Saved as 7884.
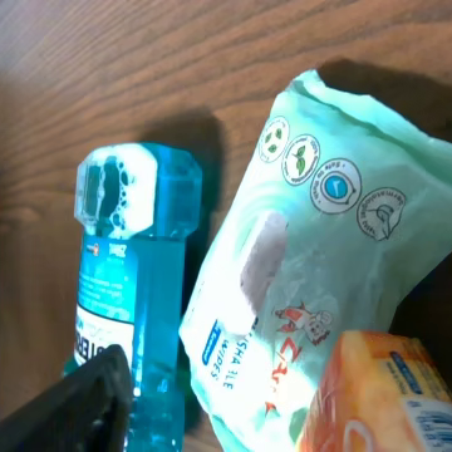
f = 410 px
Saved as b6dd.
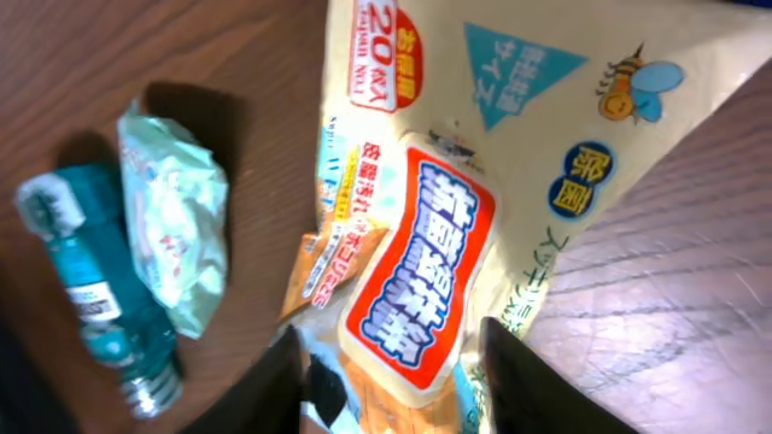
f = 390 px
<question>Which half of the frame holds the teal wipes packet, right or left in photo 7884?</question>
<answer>right</answer>
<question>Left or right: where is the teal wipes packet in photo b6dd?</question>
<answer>left</answer>
